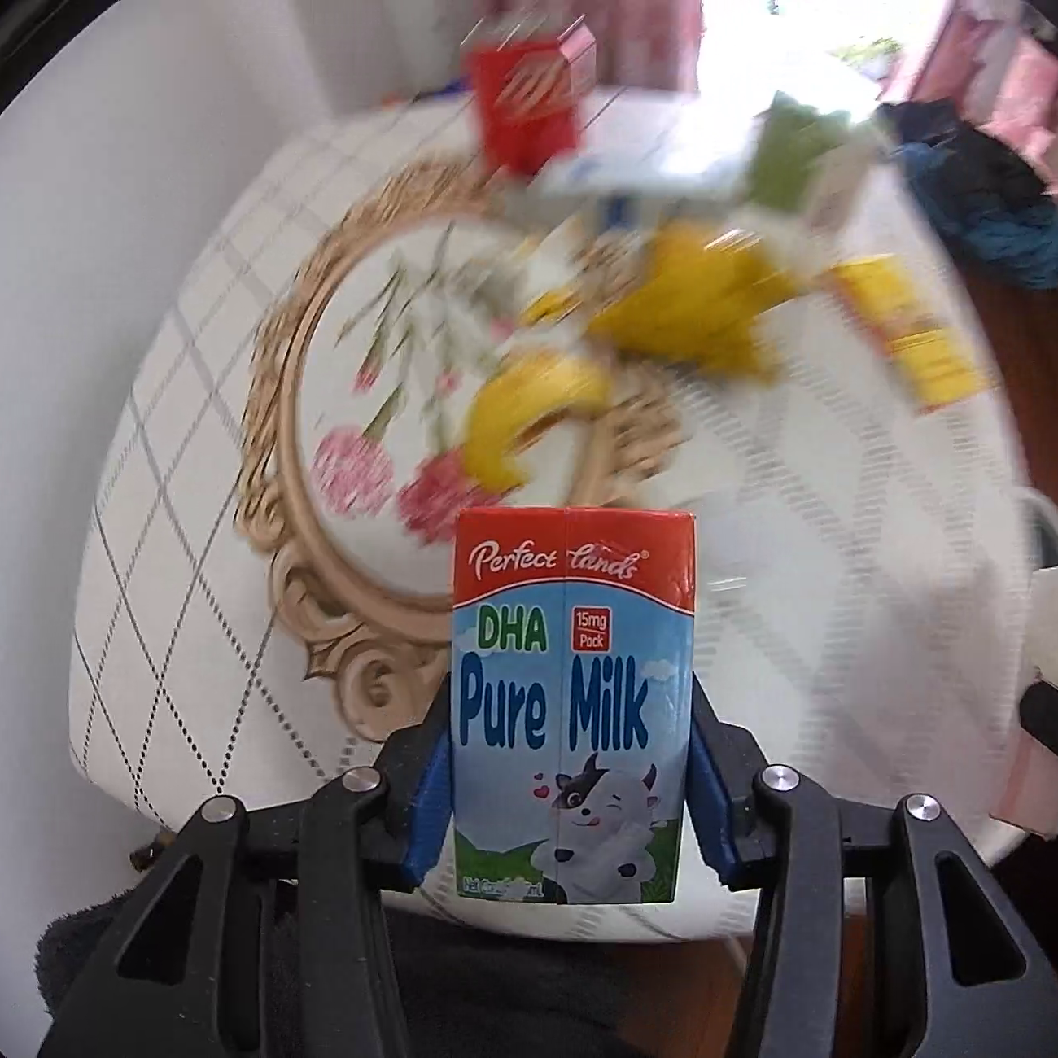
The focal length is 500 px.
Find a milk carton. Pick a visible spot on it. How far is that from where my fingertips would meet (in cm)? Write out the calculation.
Where the fingertips would meet: at (568, 683), depth: about 13.1 cm
Milk carton: at (574, 608), depth: about 9.4 cm
Ahead = object depth - fingertip depth = 9.4 - 13.1 = -3.7 cm
Right of the fingertips: about 0.1 cm
Down from the fingertips: about -2.4 cm
Straight-line distance = sqrt(ahead^2 + right^2 + down^2) = sqrt((-3.7)^2 + 0.1^2 + (-2.4)^2) = 4.4 cm
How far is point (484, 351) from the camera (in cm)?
20.8
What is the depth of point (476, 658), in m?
0.093
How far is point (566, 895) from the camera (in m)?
0.086
